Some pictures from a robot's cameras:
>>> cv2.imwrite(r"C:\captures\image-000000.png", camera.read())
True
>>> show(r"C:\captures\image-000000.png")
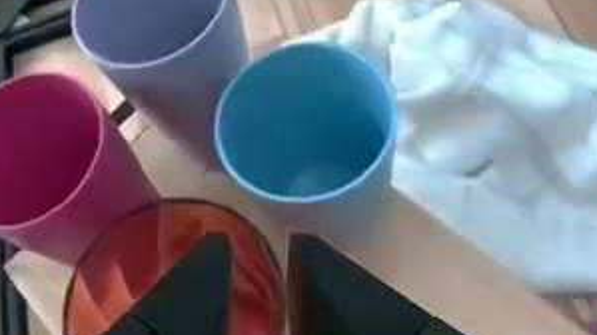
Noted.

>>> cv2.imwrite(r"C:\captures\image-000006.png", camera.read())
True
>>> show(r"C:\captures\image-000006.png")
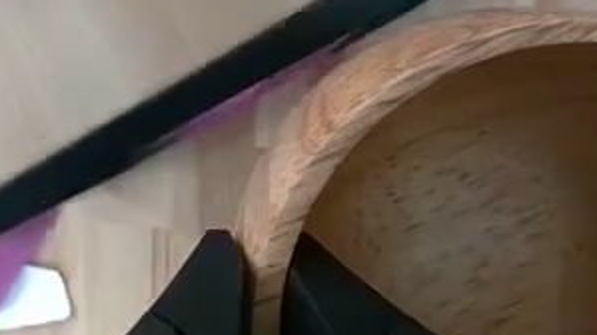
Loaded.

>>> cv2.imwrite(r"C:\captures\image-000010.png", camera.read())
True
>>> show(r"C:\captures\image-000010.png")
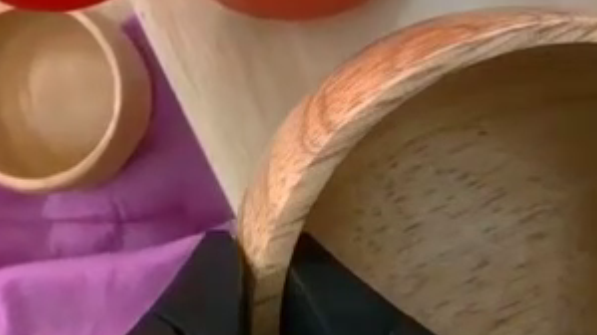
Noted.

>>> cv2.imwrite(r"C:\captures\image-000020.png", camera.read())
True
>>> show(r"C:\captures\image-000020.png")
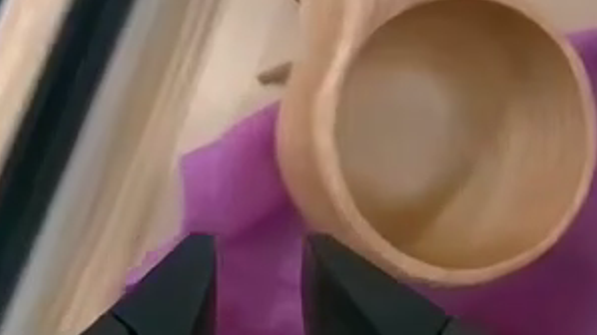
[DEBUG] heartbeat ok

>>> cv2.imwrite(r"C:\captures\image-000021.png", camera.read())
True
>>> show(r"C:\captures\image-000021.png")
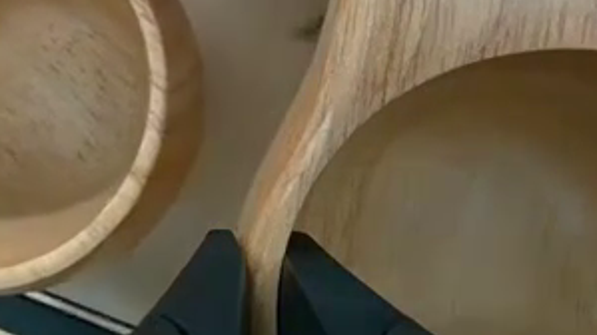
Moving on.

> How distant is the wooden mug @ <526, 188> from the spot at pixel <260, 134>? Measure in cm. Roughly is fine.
Approx. 7 centimetres.
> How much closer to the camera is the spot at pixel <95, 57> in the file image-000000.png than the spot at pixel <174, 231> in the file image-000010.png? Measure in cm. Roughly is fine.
5 centimetres.
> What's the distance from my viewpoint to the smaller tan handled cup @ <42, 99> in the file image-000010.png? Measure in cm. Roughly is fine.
Approx. 32 centimetres.
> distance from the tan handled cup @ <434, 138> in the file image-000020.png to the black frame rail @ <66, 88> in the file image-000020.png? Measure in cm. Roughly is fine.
Approx. 13 centimetres.
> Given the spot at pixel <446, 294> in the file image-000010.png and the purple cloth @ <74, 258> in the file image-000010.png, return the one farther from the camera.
The purple cloth @ <74, 258> in the file image-000010.png.
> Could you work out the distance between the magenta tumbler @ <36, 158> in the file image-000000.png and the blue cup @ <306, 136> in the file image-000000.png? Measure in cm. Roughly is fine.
Approx. 14 centimetres.
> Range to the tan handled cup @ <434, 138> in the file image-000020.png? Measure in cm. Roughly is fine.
Approx. 25 centimetres.
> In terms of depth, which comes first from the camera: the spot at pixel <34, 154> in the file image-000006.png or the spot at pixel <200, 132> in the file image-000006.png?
The spot at pixel <34, 154> in the file image-000006.png.
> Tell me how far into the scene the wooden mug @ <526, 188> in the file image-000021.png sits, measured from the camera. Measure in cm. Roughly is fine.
Approx. 14 centimetres.
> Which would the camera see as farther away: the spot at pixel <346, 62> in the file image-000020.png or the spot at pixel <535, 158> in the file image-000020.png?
The spot at pixel <535, 158> in the file image-000020.png.
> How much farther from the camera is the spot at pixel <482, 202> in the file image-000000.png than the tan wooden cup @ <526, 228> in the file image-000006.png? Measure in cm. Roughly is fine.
33 centimetres.
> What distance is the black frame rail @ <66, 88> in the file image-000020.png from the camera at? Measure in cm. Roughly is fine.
Approx. 22 centimetres.
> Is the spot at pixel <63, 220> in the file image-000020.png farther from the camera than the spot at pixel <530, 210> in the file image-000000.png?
Nope.
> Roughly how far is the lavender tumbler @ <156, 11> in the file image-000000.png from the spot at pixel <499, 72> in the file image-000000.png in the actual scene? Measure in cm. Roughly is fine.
Approx. 29 centimetres.
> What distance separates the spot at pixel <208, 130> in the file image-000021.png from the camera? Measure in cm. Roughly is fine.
Approx. 18 centimetres.
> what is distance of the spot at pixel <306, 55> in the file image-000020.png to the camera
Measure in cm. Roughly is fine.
Approx. 21 centimetres.
